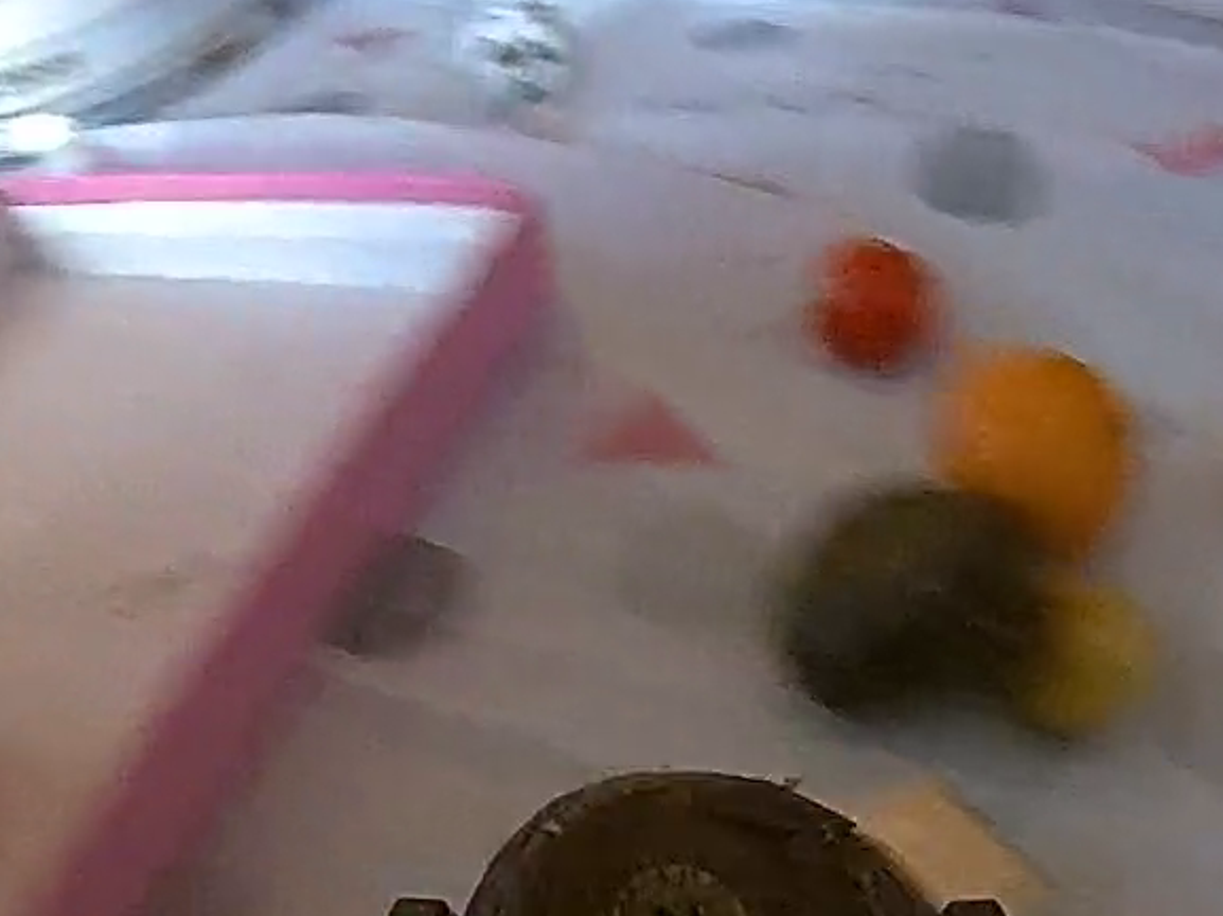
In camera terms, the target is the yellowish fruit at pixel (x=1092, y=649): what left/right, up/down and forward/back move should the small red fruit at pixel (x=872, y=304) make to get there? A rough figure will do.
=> Right by 2 centimetres; down by 7 centimetres; back by 7 centimetres
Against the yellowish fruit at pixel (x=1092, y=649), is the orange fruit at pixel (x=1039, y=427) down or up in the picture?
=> Up
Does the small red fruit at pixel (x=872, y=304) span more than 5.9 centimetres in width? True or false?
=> False
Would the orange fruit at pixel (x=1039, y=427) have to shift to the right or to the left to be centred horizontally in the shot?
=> Left
